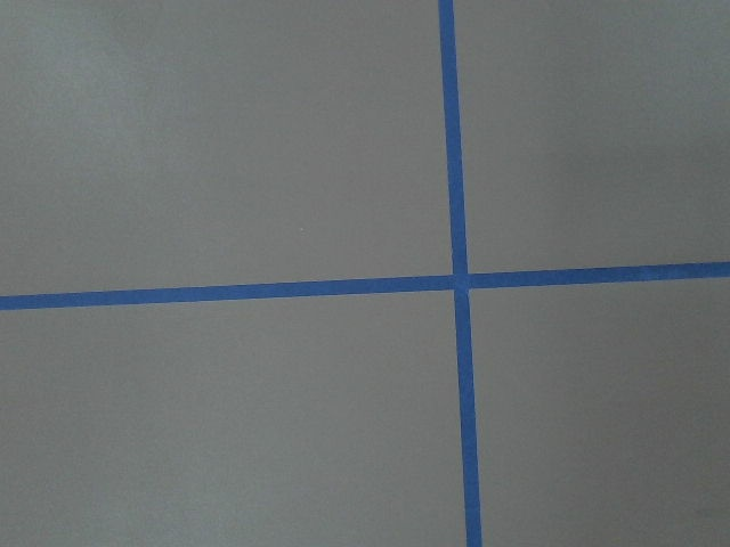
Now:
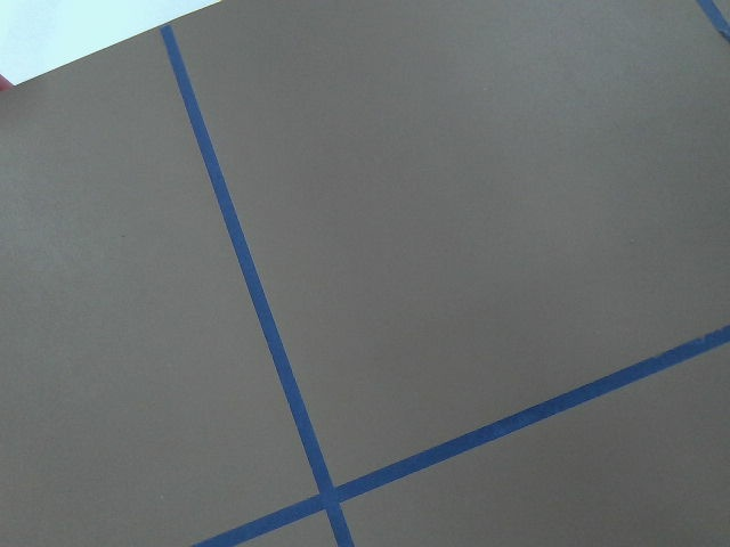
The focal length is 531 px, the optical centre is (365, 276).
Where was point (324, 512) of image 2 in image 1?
[452, 292]
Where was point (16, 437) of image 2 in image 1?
[172, 129]
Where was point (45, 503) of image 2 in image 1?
[188, 199]
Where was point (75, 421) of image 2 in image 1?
[234, 132]
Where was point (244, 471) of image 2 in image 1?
[387, 231]
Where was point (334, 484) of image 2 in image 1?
[469, 271]
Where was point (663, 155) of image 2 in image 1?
out of view
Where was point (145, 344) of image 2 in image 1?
[321, 79]
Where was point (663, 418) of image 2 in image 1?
out of view
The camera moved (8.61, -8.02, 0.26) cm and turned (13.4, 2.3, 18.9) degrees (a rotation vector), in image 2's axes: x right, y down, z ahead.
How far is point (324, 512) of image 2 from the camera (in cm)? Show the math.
Same point in image 1: (452, 292)
Lens distortion: small
With the camera's turn undone = (452, 292) rotated by (-13.4, -2.3, -18.9) degrees = (454, 390)
Parallax in x = 454 − 324 = 130 px
Pixels from centre = 454 − 365 = 89 px
Depth = (focal length × move right − pixels from centre × move ahead) ÷ parallax = (531 × 8.61 − 89 × 0.26) ÷ 130 = (4571.91 − 23.14) ÷ 130 = 4548.77 ÷ 130 = 35.0 cm
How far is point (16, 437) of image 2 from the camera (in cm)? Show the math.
Same point in image 1: (172, 129)
Lens distortion: small
With the camera's turn undone = (172, 129) rotated by (-13.4, -2.3, -18.9) degrees = (135, 326)
Parallax in x = 135 − 16 = 119 px
Pixels from centre = 135 − 365 = -230 px
Depth = (focal length × move right − pixels from centre × move ahead) ÷ parallax = (531 × 8.61 − (-230) × 0.26) ÷ 119 = (4571.91 − (-59.8)) ÷ 119 = 4631.71 ÷ 119 = 38.9 cm
